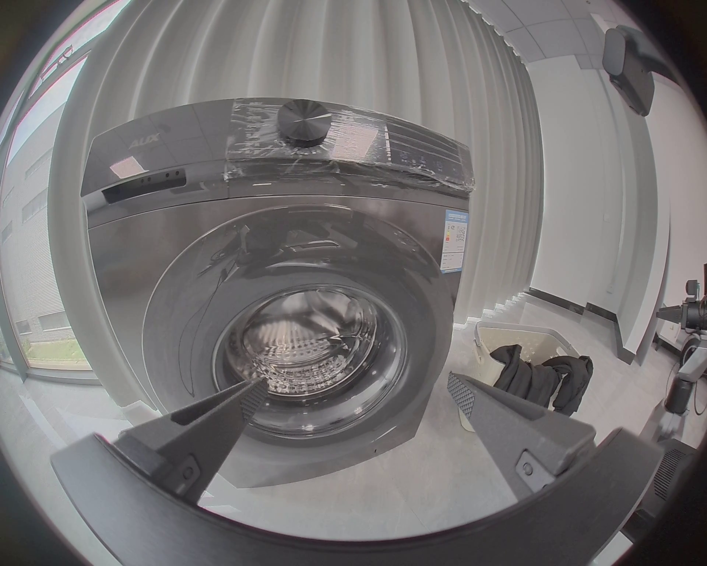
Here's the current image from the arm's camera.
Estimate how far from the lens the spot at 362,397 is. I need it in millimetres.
Roughly 355 mm.

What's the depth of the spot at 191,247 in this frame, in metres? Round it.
Depth: 0.15 m.

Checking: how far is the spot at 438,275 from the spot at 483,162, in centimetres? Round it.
Roughly 114 cm in a straight line.

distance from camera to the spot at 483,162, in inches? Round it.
35 in from the camera.

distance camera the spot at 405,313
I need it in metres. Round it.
Looks like 0.28 m.

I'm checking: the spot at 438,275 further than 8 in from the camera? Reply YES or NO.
YES.

